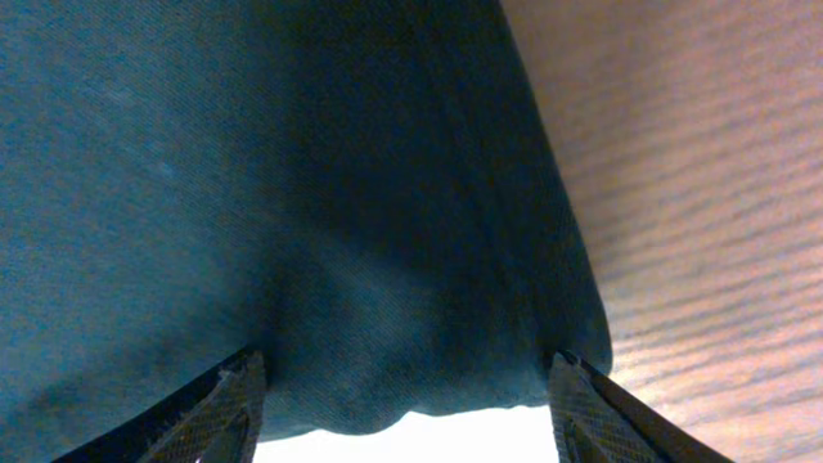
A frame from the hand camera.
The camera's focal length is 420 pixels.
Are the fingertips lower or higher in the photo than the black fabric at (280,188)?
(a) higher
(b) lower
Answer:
b
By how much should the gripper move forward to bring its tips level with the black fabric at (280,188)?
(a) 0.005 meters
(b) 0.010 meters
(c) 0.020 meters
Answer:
c
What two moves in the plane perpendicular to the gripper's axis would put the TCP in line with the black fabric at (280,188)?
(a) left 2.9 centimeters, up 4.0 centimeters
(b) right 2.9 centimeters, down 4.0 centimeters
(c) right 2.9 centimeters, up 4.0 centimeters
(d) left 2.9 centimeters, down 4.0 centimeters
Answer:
a
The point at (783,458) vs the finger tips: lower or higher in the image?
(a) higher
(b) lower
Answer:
b
